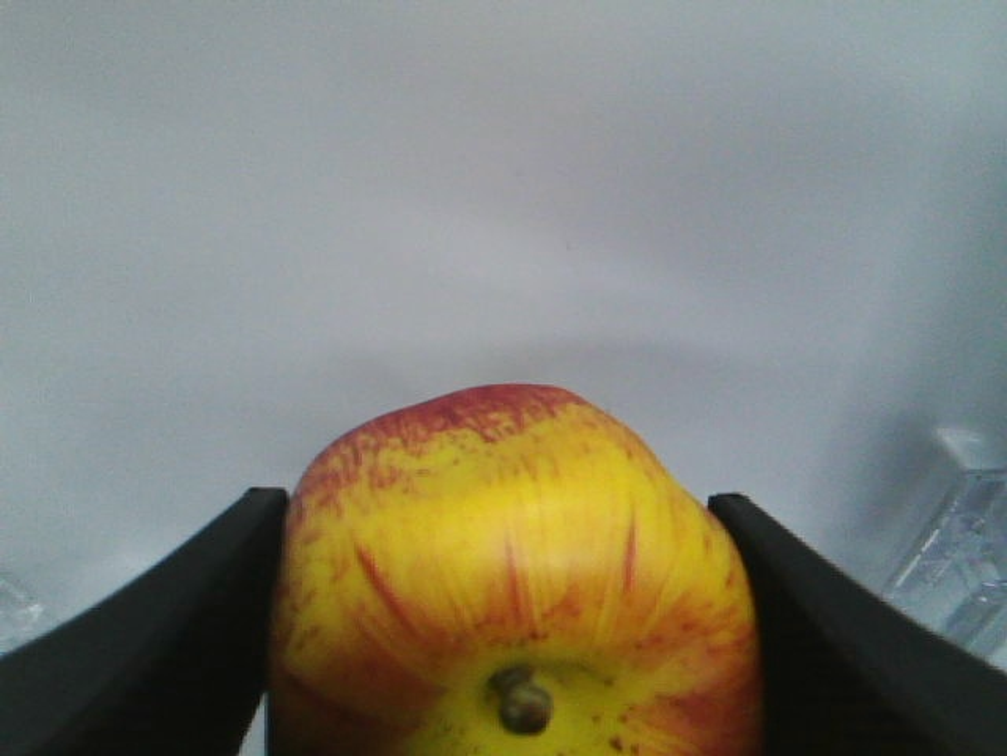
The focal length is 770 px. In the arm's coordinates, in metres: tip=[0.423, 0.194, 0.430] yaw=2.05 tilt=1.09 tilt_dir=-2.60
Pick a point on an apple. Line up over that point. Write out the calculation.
Apple: pixel (513, 585)
Going straight down, the gripper lands at: (508, 548)
Gap right in the picture ≈ 0.003 m
Gap up in the picture ≈ -0.020 m
Picture right, in the arm's axes = (cos(yaw), sin(yaw)) = (cos(2.05), sin(2.05)) = (-0.461, 0.887)
Picture up, in the arm's axes = (-sin(yaw), cos(yaw)) = (-0.887, -0.461)
Move = gap right × picture right + gap up × picture up = 0.003 × (-0.461, 0.887) + (-0.020) × (-0.887, -0.461) = (0.016, 0.012) m
New position = tip + move = (0.423, 0.194) + (0.016, 0.012) = (0.439, 0.206) m
Distance to move = √(0.016² + 0.012²) = 0.02000 m
Already lined up (within 0.02 m)? 0.02000 ≥ 0.02, so no
